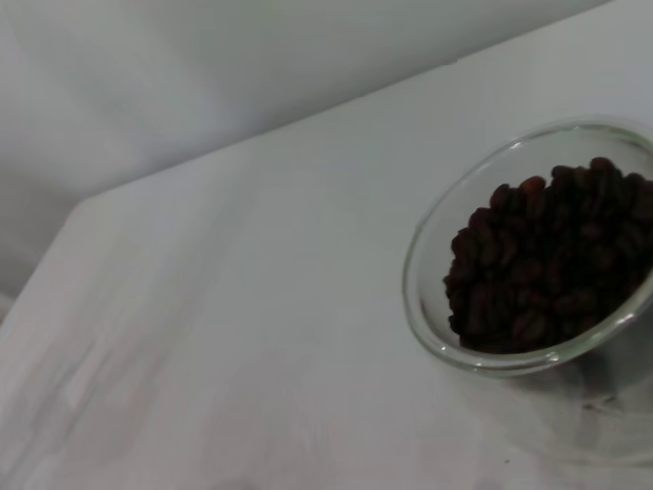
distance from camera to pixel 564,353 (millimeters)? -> 154 millimetres
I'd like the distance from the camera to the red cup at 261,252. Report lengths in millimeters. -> I can't answer that: there isn't a red cup in the photo.
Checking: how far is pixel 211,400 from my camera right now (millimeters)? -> 379 millimetres
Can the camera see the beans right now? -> yes
